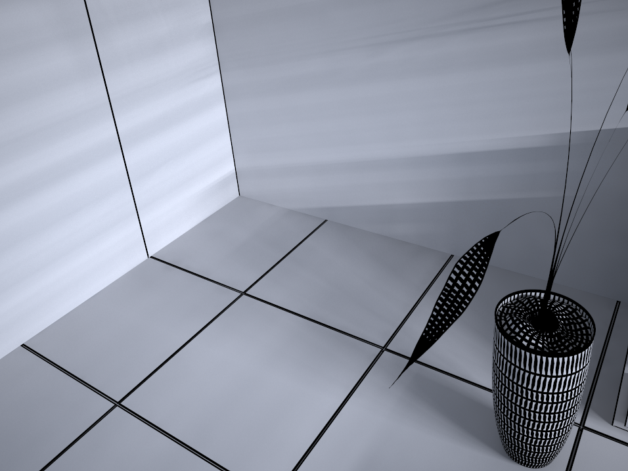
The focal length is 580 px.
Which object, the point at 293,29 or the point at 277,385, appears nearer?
the point at 277,385

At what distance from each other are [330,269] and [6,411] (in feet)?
3.92

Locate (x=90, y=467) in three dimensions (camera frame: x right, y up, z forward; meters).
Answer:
(-0.61, -0.63, 1.67)

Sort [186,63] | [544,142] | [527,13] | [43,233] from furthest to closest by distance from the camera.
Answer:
[186,63] > [43,233] > [544,142] > [527,13]

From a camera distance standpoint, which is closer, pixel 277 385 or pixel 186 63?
pixel 277 385

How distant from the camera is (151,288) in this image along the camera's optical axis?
234 cm

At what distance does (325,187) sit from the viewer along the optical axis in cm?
257

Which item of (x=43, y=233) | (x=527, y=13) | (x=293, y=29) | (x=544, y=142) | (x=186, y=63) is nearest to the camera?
(x=527, y=13)

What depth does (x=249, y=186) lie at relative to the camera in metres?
2.85

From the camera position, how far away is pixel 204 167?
2.66m

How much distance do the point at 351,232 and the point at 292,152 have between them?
44cm

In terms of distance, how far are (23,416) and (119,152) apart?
961 millimetres

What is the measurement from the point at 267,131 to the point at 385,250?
2.48 feet

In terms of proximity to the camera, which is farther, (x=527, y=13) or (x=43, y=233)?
(x=43, y=233)

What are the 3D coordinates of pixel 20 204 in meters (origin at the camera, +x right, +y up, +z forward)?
(-0.99, 0.10, 1.95)

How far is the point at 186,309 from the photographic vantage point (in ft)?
7.23

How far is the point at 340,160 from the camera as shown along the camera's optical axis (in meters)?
2.44

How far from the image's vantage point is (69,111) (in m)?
2.00

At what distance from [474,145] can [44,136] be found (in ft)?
4.93

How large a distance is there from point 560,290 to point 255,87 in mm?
1476

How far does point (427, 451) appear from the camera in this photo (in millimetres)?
1630

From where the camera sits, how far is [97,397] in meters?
1.88

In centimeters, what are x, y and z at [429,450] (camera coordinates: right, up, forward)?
(31, -57, 163)
